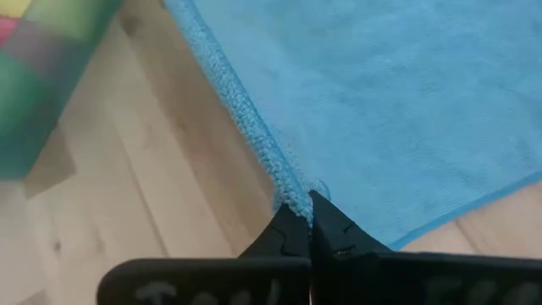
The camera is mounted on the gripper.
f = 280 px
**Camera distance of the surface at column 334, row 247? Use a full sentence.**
The camera is separated from the surface at column 334, row 247 by 2.5 inches.

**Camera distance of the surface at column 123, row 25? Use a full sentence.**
The camera is separated from the surface at column 123, row 25 by 10.7 inches.

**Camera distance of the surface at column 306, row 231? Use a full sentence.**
The camera is separated from the surface at column 306, row 231 by 3.1 inches.

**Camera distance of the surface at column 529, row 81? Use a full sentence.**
The camera is separated from the surface at column 529, row 81 by 8.9 inches.

